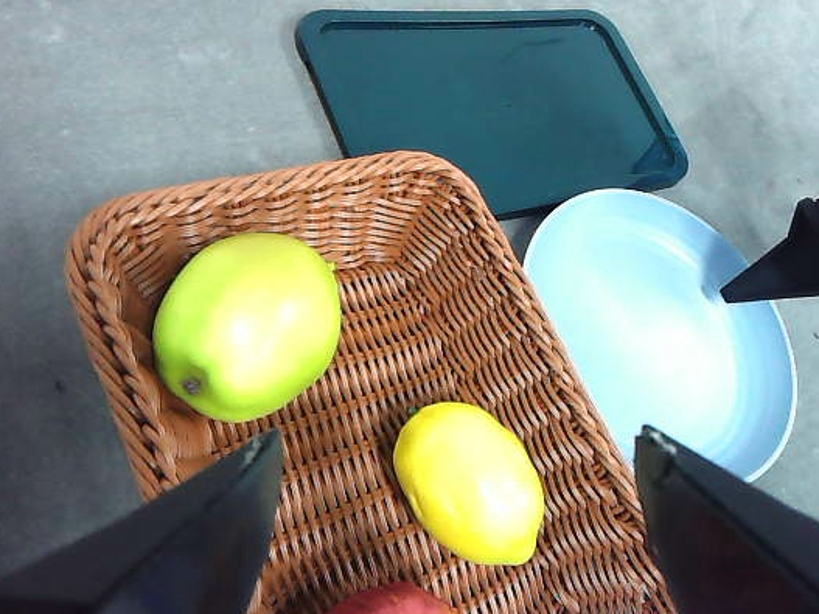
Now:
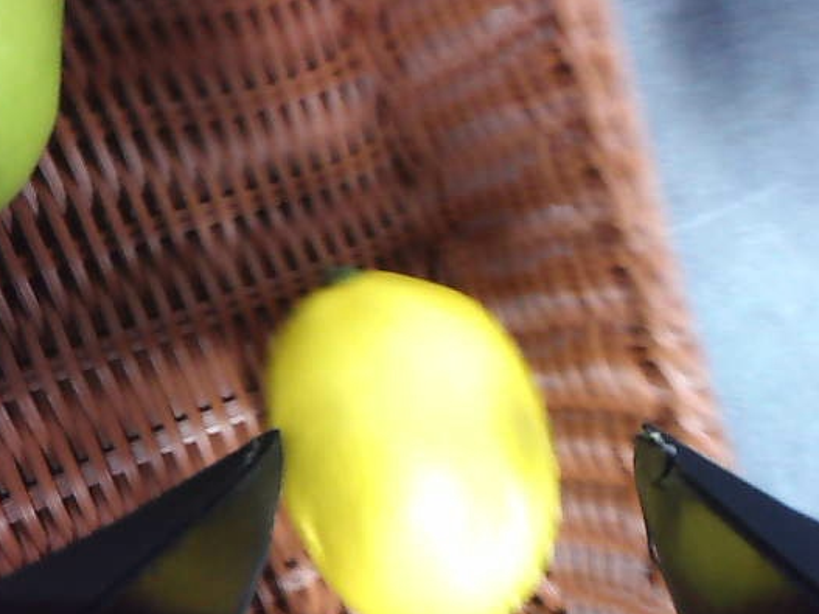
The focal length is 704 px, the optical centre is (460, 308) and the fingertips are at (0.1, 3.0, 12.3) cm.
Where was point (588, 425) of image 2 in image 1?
[566, 479]
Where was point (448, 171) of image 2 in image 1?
[476, 368]
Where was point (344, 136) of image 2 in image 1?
[428, 361]
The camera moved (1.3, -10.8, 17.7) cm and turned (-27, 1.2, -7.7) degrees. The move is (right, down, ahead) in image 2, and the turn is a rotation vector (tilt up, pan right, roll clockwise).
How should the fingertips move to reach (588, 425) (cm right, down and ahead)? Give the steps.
Same point in image 1: (566, 479)
Lens distortion: small
Without the rotation = (566, 479) rotated by (27, -1.2, 7.7) degrees = (549, 154)
Parallax in y = 154 - 425 = -271 px
Pixels from centre = 154 - 308 = -154 px
Depth = (focal length * move down - pixels from centre * move ahead) / parallax = (704 * (-10.8) - (-154) * 17.7) / (-271) = (-7603.2 - (-2725.8)) / (-271) = -4877.4 / (-271) = 18.0 cm
Right of the camera = (x - centre x) * depth / focal length = (588 - 460) * 18.0 / 704 = 3.3 cm
Down from the camera = (y - centre y) * depth / focal length = (425 - 308) * 18.0 / 704 = 3.0 cm
From the fingertips = (right, down, depth) - fingertips = (3.3, 3.0, 18.0) - (0.1, 3.0, 12.3) = (3.2, 0.0, 5.7) cm
Is that point where the fingertips would close? no
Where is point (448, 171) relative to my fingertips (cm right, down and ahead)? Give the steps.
Same point in image 1: (476, 368)
Lens distortion: small
Without the rotation = (476, 368) rotated by (27, -1.2, 7.7) degrees = (477, 24)
Parallax in y = 24 - 171 = -147 px
Pixels from centre = 24 - 308 = -284 px
Depth = (focal length * move down - pixels from centre * move ahead) / parallax = (704 * (-10.8) - (-284) * 17.7) / (-147) = (-7603.2 - (-5026.8)) / (-147) = -2576.4 / (-147) = 17.5 cm
Right of the camera = (x - centre x) * depth / focal length = (448 - 460) * 17.5 / 704 = -0.3 cm
Down from the camera = (y - centre y) * depth / focal length = (171 - 308) * 17.5 / 704 = -3.4 cm
From the fingertips = (right, down, depth) - fingertips = (-0.3, -3.4, 17.5) - (0.1, 3.0, 12.3) = (-0.4, -6.4, 5.2) cm
Is that point where the fingertips would close? no
